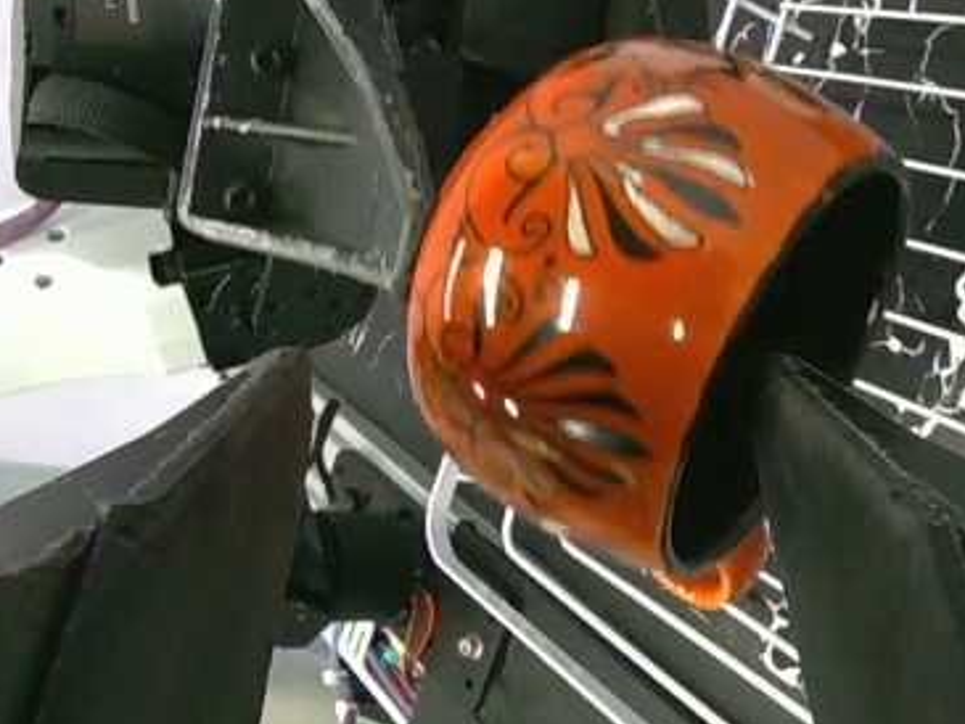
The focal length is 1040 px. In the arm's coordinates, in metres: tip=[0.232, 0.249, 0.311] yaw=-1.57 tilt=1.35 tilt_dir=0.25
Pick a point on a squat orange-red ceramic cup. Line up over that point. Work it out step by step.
Squat orange-red ceramic cup: pixel (664, 217)
Spot straight below the gripper: (524, 375)
Error right in the picture: about 0.031 m
Error up in the picture: about 0.014 m
Picture right, in the arm's axes = (cos(yaw), sin(yaw)) = (cos(-1.57), sin(-1.57)) = (0.001, -1.000)
Picture up, in the arm's axes = (-sin(yaw), cos(yaw)) = (1.000, 0.001)
Move = error right * picture right + error up * picture up = 0.031 * (0.001, -1.000) + 0.014 * (1.000, 0.001) = (0.014, -0.031) m
Target = tip + move = (0.232, 0.249) + (0.014, -0.031) = (0.246, 0.218) m
Distance to move = sqrt(0.014^2 + (-0.031)^2) = 0.034 m
Lined up to begin with (within 0.02 m)? 0.034 >= 0.02, so no
